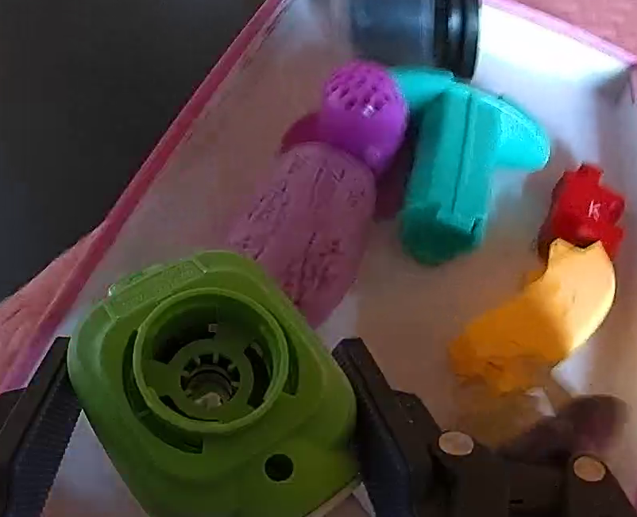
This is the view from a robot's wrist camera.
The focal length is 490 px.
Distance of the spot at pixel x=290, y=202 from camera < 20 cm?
Yes

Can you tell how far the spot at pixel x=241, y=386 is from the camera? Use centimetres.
8.9 cm

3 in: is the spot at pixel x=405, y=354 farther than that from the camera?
Yes

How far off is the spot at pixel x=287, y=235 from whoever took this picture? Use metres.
0.137 m

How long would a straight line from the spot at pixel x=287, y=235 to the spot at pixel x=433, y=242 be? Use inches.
2.0 in

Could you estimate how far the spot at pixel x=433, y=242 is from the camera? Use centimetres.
15.9 cm

